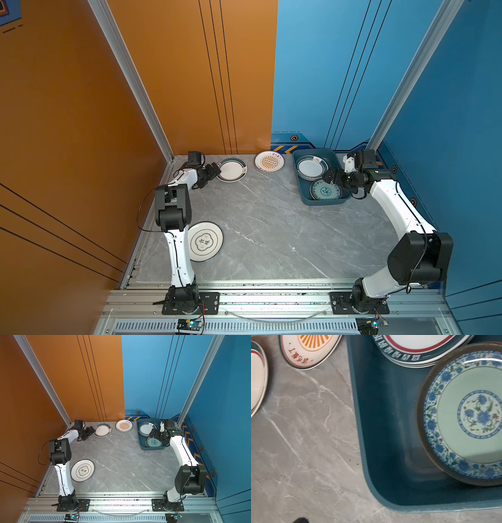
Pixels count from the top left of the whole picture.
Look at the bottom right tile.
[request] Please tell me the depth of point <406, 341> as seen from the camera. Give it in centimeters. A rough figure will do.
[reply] 29 cm
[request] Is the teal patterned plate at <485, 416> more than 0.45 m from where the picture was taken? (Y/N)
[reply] N
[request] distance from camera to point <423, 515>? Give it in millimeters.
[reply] 290 mm
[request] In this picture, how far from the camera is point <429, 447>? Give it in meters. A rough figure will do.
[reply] 0.25 m
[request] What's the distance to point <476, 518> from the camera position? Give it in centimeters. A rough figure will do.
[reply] 25 cm
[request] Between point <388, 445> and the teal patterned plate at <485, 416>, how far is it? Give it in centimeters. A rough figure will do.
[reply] 13 cm
